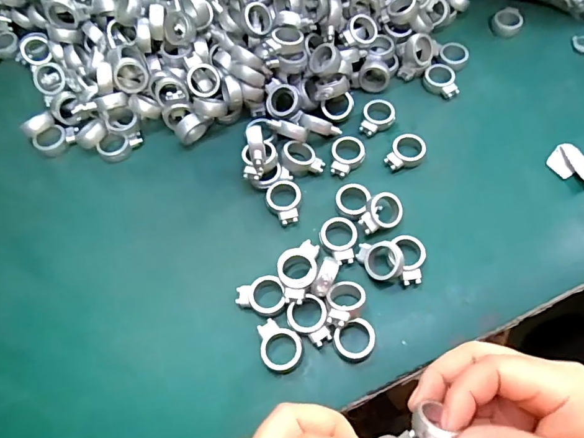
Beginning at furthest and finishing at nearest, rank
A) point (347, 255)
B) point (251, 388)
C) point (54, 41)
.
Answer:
1. point (54, 41)
2. point (347, 255)
3. point (251, 388)

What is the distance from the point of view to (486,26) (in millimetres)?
397

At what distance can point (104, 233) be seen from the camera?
1.075 ft

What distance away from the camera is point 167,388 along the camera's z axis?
0.276m

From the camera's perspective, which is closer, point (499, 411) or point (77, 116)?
point (499, 411)

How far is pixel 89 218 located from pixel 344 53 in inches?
9.41

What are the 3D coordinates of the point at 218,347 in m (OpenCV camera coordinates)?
(-0.047, 0.084, 0.284)

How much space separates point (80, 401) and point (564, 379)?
0.276m

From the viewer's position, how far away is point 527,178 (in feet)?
1.066

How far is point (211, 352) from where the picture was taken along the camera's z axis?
11.18 inches

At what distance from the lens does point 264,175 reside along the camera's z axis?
12.76 inches

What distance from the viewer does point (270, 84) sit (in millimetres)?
346

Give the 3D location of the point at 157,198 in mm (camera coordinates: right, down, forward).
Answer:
(-103, -16, 340)

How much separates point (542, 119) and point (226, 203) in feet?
0.885

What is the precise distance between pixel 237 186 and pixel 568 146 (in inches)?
10.21

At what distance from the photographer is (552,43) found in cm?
38.6

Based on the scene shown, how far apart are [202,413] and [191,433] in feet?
0.041

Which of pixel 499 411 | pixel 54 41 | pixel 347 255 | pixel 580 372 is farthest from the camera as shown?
pixel 54 41

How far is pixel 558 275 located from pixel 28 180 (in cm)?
40.3

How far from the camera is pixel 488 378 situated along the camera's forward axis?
0.691 ft

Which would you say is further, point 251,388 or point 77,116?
point 77,116

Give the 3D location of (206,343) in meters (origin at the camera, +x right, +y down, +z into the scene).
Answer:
(-0.056, 0.082, 0.287)

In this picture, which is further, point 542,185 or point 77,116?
point 77,116
